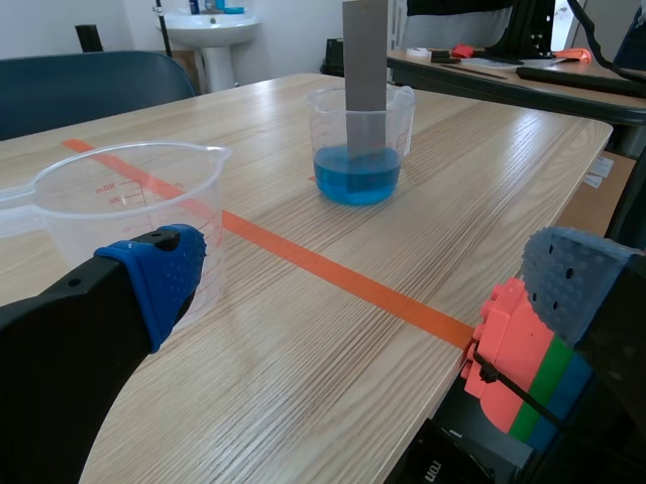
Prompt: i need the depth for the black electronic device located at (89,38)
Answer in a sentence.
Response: Along the camera's viewing axis, the black electronic device located at (89,38) is 147.0 cm out.

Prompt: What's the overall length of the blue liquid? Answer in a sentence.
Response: Measured along its longest side, the blue liquid is about 7.3 cm.

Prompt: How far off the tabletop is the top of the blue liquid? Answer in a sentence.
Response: Measured up from the tabletop, the highest point of the blue liquid is at 5.0 cm.

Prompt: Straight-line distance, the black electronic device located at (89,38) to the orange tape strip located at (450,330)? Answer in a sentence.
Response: Between the black electronic device located at (89,38) and the orange tape strip located at (450,330), the distance is 177.7 cm.

